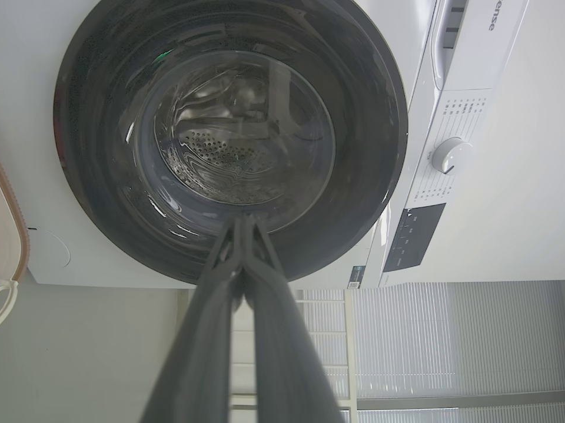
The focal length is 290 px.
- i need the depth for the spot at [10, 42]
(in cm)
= 32.4
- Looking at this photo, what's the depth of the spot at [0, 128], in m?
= 0.384
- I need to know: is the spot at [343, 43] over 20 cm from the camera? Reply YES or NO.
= YES
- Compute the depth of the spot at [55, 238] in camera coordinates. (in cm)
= 50.5
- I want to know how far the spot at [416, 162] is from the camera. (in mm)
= 480
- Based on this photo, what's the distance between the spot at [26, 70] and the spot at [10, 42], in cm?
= 3.7
